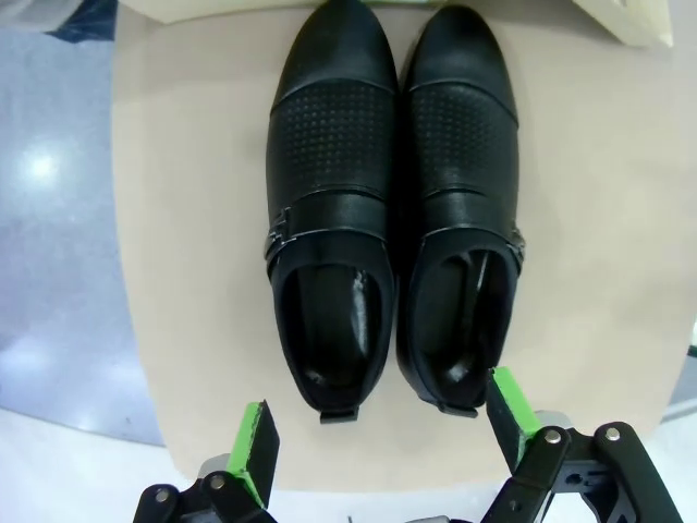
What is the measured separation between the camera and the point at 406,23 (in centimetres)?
25.1

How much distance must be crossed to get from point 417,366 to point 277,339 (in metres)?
0.135

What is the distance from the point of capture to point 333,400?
23.2 cm

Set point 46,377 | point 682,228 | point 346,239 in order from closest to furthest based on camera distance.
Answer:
point 346,239
point 682,228
point 46,377

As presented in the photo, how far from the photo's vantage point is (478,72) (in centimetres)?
22.8

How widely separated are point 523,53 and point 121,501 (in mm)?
2494

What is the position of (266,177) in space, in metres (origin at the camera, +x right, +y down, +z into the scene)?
(-0.057, -0.062, 0.259)

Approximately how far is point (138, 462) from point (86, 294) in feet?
2.891

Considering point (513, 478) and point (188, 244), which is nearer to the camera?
point (513, 478)

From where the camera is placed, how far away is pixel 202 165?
0.281 meters

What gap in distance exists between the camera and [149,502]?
85mm

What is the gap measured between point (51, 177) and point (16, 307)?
66.1cm

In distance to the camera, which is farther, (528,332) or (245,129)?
(528,332)

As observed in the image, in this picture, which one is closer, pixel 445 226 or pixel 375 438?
pixel 445 226

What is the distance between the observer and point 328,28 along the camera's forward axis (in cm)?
22.2

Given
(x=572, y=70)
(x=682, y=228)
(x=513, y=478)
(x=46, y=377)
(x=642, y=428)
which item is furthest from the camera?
(x=46, y=377)

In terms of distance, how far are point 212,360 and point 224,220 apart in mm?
127

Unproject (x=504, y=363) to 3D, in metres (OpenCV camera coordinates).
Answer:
(0.142, 0.087, 0.340)

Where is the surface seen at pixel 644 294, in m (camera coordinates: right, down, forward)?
(0.298, 0.027, 0.324)

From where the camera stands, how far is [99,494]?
167.5 cm

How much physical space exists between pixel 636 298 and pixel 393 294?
0.284m

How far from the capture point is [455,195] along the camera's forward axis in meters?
0.210

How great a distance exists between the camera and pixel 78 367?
139.7 cm
